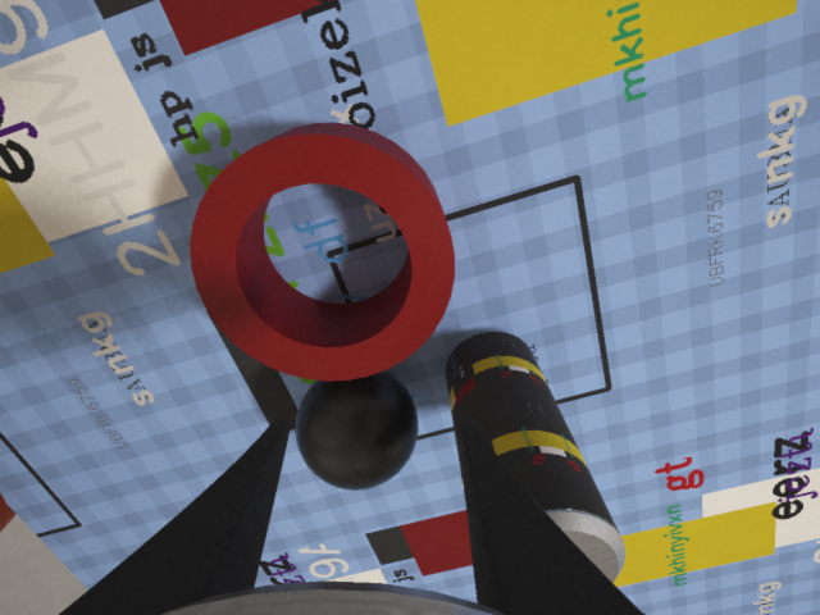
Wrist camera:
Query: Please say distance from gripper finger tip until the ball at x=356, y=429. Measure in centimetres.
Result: ~9.8 centimetres
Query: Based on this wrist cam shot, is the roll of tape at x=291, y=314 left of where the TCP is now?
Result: yes
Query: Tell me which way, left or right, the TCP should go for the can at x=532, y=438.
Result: right
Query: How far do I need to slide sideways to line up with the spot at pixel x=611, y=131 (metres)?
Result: 0.109 metres to the right
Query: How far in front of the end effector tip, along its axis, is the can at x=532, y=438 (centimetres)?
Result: ~4.0 centimetres
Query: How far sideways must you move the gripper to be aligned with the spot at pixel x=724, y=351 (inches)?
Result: 7.9 inches to the right
